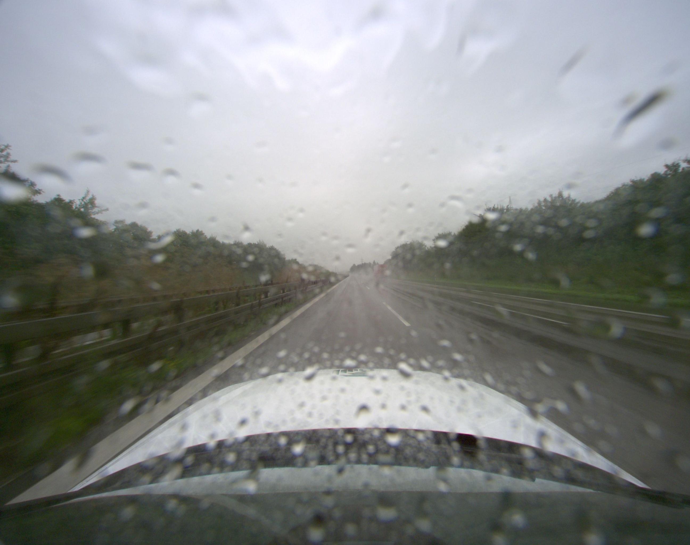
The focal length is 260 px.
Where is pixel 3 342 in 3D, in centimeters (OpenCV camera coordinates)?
(-335, 68, 249)

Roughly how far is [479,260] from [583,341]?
123 ft

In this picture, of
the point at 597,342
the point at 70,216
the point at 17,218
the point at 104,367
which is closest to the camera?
the point at 104,367

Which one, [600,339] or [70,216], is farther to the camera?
[70,216]

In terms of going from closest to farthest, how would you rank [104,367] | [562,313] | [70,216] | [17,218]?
[104,367], [562,313], [17,218], [70,216]

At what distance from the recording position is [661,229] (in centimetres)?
1755

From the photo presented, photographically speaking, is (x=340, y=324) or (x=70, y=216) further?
(x=70, y=216)

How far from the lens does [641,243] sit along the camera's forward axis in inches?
672

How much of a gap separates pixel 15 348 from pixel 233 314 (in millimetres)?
4259

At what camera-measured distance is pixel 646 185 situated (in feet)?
57.2

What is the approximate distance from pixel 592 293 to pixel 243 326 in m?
19.0

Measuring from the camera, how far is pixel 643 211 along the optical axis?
17.7 m

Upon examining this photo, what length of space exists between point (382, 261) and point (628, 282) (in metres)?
54.8

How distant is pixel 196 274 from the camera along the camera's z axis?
6978 mm

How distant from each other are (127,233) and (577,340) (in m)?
48.1

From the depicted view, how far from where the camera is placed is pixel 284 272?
18941 mm

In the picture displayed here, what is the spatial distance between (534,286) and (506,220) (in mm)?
12341

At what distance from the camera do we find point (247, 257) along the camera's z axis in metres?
73.4

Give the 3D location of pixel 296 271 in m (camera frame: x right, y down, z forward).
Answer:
(-4.05, -0.01, 19.67)

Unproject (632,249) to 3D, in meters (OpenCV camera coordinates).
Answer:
(19.98, -1.53, 18.23)

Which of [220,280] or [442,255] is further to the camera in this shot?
[442,255]

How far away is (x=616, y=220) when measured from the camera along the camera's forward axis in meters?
19.6

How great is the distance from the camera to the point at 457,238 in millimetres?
46443
